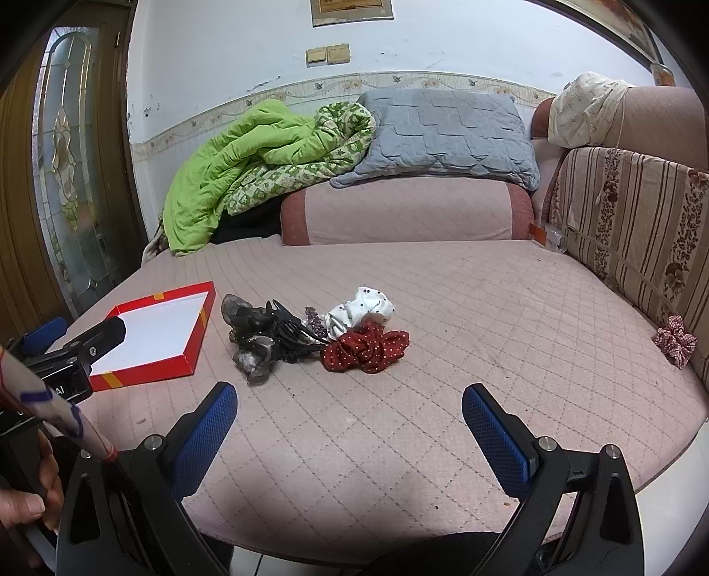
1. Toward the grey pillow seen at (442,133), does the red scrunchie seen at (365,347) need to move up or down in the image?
up
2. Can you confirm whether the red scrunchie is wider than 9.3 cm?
no
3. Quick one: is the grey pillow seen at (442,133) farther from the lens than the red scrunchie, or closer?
farther
